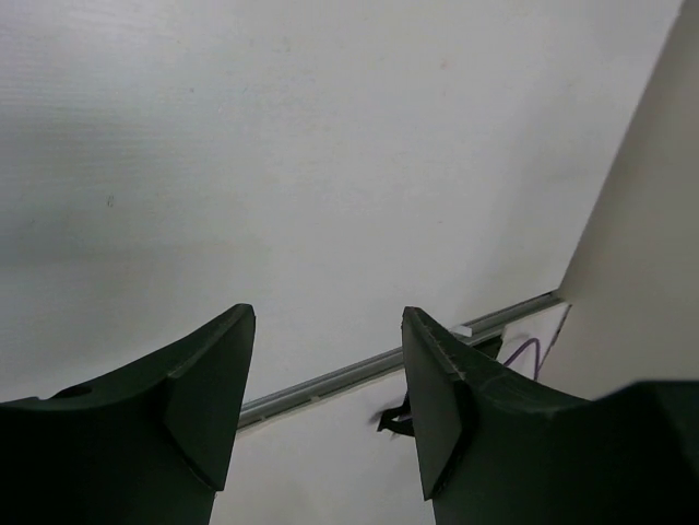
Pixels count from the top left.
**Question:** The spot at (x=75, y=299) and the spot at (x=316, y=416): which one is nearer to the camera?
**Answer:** The spot at (x=75, y=299) is in front.

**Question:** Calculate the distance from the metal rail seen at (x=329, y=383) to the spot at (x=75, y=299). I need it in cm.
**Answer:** Looks like 26.5 cm.

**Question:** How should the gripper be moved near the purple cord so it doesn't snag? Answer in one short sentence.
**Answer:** Keep the jaws clear of the purple cord and move slowly around it.

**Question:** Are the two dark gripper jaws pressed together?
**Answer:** No, they're apart.

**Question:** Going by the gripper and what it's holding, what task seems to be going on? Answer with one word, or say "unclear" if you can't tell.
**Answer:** Unclear

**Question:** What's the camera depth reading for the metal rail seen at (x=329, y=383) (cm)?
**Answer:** 45.1 cm from the camera.

